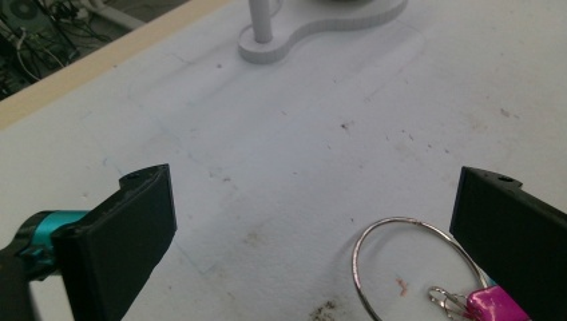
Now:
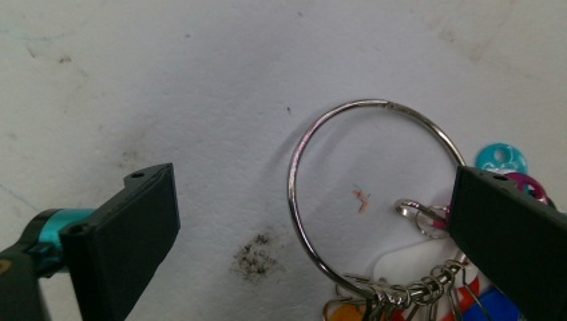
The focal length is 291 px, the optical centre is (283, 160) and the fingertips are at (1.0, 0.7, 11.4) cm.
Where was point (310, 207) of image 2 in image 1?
[365, 286]
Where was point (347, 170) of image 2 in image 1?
[391, 264]
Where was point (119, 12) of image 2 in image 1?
[260, 158]
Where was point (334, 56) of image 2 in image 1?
[381, 191]
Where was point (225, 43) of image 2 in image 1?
[316, 179]
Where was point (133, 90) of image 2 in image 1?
[260, 199]
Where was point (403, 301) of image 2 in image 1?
out of view
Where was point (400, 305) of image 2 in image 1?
out of view
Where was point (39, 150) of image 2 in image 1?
[202, 226]
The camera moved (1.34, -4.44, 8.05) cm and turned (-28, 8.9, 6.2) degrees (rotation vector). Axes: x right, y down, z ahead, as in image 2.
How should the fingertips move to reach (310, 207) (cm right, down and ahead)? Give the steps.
Match in image 1: (365, 286)
Lens distortion: small
Corrected for the turn = (365, 286) rotated by (28, -8.9, -6.2) degrees = (317, 129)
Shift in y = 129 − 207 = -78 px
Pixels from centre = 129 − 160 = -31 px
Depth = (focal length × move down − pixels from centre × move ahead) ÷ shift = (291 × (-4.44) − (-31) × 8.05) ÷ (-78) = (-1292.04 − (-249.55)) ÷ (-78) = -1042.49 ÷ (-78) = 13.4 cm
Right of the camera = (x − centre x) × depth ÷ focal length = (310 − 283) × 13.4 ÷ 291 = 1.2 cm
Down from the camera = (y − centre y) × depth ÷ focal length = (207 − 160) × 13.4 ÷ 291 = 2.2 cm
From the fingertips = (right, down, depth) − fingertips = (1.2, 2.2, 13.4) − (1.0, 0.7, 11.4) = (0.2, 1.5, 2.0) cm
Between the fingers? no
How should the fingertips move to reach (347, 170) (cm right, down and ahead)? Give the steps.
Match in image 1: (391, 264)
Lens distortion: small
Corrected for the turn = (391, 264) rotated by (28, -8.9, -6.2) degrees = (340, 107)
Shift in y = 107 − 170 = -63 px
Pixels from centre = 107 − 160 = -53 px
Depth = (focal length × move down − pixels from centre × move ahead) ÷ shift = (291 × (-4.44) − (-53) × 8.05) ÷ (-63) = (-1292.04 − (-426.65)) ÷ (-63) = -865.39 ÷ (-63) = 13.7 cm
Right of the camera = (x − centre x) × depth ÷ focal length = (347 − 283) × 13.7 ÷ 291 = 3.0 cm
Down from the camera = (y − centre y) × depth ÷ focal length = (170 − 160) × 13.7 ÷ 291 = 0.5 cm
From the fingertips = (right, down, depth) − fingertips = (3.0, 0.5, 13.7) − (1.0, 0.7, 11.4) = (2.0, -0.2, 2.3) cm
Between the fingers? no
